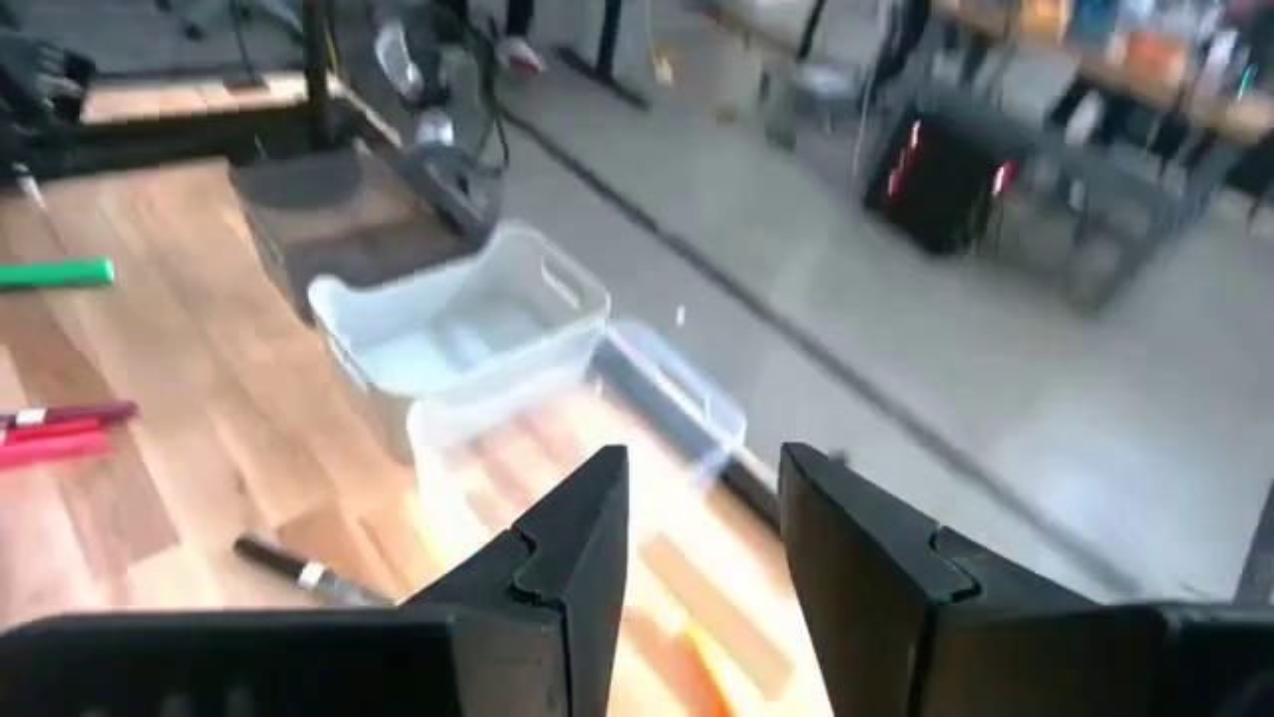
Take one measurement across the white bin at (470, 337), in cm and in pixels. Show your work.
Physical span ≈ 20.8 cm
Edge pixels: (345, 376), (599, 283)
Apparent span = √((599 - 345)² + (376 - 283)²) = 270 px
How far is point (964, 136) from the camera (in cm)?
257.0
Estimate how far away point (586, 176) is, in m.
2.629
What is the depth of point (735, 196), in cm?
280.4
